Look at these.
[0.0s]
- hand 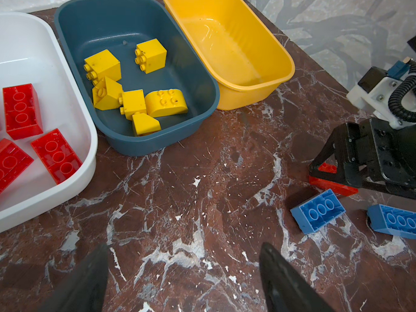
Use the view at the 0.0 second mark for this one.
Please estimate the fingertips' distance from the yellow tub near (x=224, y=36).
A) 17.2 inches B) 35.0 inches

A)

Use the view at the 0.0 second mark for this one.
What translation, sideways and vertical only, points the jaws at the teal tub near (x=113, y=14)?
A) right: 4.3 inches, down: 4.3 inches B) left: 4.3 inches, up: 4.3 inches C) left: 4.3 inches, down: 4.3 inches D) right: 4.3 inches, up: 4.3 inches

B)

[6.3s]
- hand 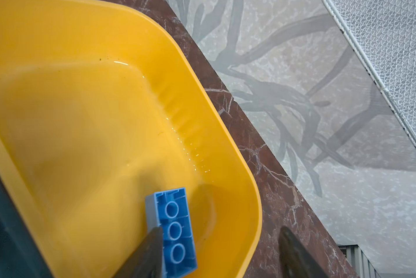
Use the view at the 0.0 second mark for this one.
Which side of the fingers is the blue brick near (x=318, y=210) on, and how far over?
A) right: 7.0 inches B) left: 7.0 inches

A)

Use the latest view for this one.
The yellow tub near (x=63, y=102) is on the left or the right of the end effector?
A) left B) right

A)

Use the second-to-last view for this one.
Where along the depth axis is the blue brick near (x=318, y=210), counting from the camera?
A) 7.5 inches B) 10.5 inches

B)

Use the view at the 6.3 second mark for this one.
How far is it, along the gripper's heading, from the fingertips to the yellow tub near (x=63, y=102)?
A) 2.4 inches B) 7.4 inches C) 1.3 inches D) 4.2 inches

D)

